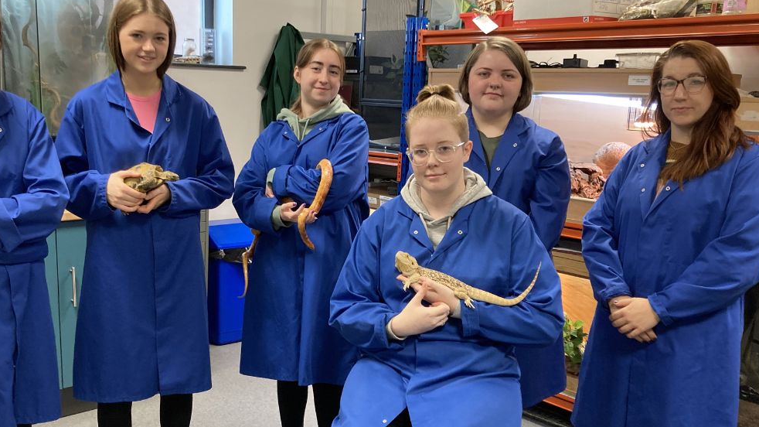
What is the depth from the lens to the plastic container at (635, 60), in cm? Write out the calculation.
Edges: (615, 54), (660, 54)
True span across the line of sight ≈ 20.7 cm
Span in pixels = 660 - 615 = 45 px
Focal length ≈ 660 px
Distance from the camera = focal length × true span / span in pixels = 660 × 20.7 / 45 = 303.6 cm
